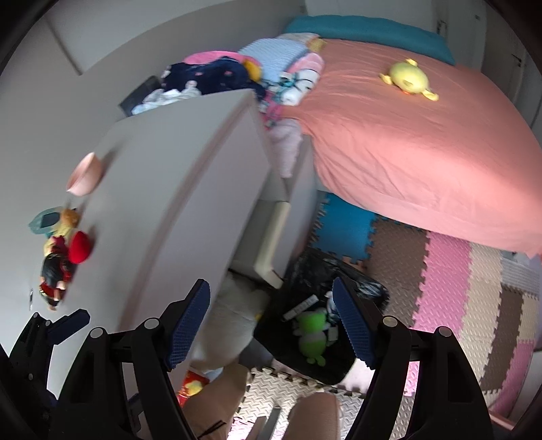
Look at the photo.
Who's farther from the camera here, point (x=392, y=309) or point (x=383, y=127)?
point (x=392, y=309)
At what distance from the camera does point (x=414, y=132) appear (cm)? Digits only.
50.7
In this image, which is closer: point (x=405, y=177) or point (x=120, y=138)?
point (x=120, y=138)
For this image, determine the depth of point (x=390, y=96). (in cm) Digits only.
60.2
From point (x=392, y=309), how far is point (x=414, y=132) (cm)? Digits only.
67.7
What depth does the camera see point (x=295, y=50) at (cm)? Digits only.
68.0
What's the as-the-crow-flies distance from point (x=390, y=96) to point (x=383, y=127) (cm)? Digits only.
23.6
